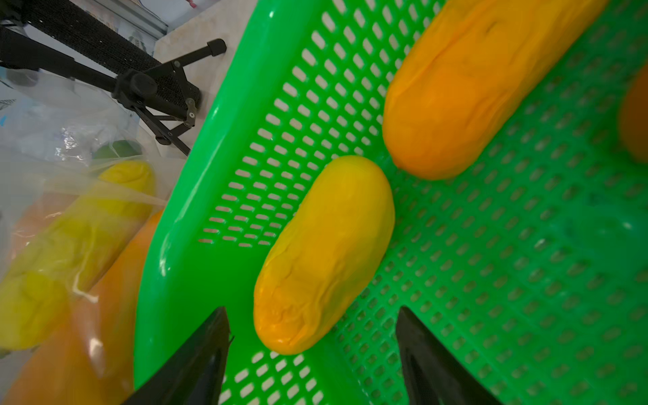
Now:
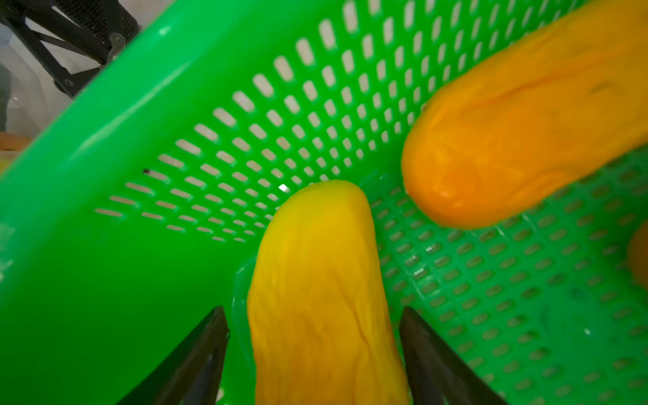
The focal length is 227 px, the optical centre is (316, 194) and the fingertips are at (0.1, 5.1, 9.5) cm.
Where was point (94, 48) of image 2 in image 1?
[179, 112]
